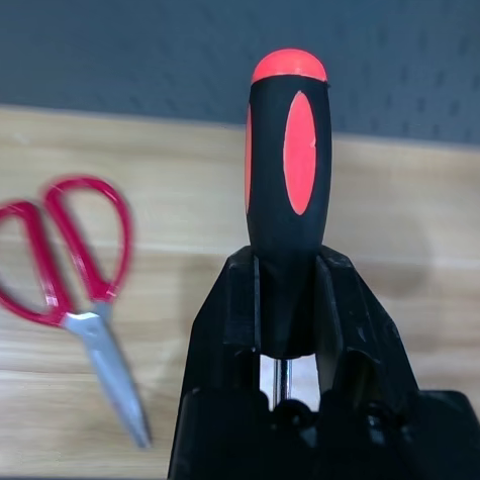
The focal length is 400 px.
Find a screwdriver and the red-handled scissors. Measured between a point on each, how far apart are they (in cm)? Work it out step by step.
Screwdriver: pixel (289, 166), depth ~ 11.3 cm
Red-handled scissors: pixel (88, 267), depth ~ 23.3 cm
Offset in the image plane ~ 11.4 cm
Depth offset = 23.3 - 11.3 = 12.0 cm
Distance = sqrt(offset in the image plane**2 + depth offset**2) = sqrt(11.4**2 + 12.0**2) = 16.6 cm
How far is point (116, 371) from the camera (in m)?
0.210
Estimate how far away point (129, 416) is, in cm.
20.4
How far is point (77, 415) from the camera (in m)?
0.202
